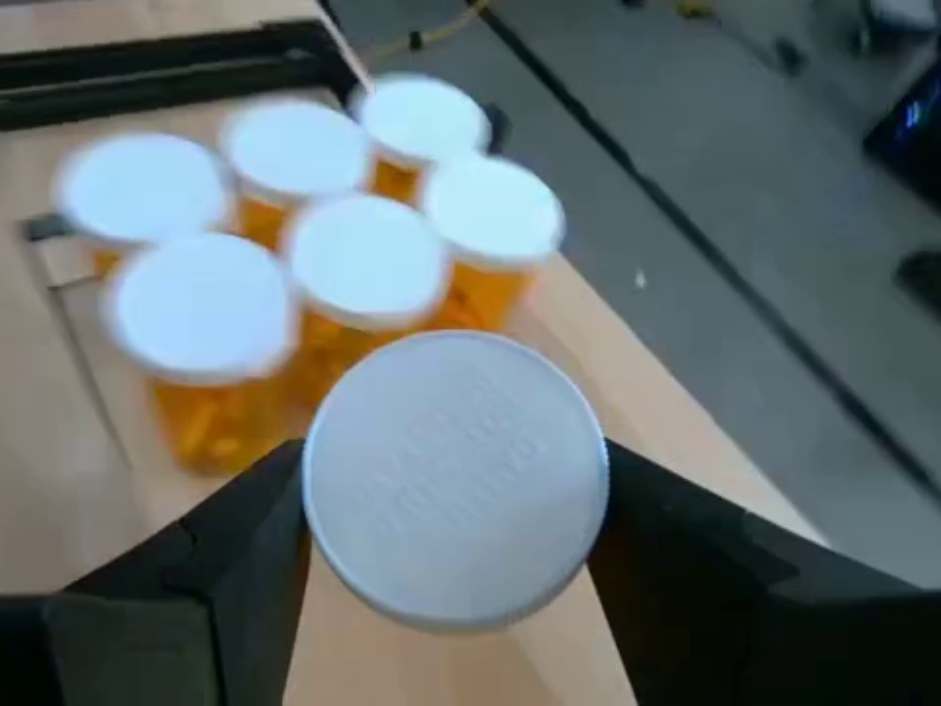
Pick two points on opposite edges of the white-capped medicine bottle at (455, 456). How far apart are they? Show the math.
Real span ≈ 4.4 cm
Opposite edges: (455, 332), (455, 630)
Apparent span = 630 - 332 = 298 px
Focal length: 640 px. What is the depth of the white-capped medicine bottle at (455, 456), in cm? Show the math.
Depth = focal length × real span / apparent span = 640 × 4.4 / 298 = 9.4 cm
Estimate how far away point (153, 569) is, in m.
0.06
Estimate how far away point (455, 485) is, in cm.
9.3
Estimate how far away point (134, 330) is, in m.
0.15
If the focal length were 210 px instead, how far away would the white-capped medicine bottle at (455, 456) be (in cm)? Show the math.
Depth = focal length × real span / apparent span = 210 × 4.4 / 298 = 3.1 cm
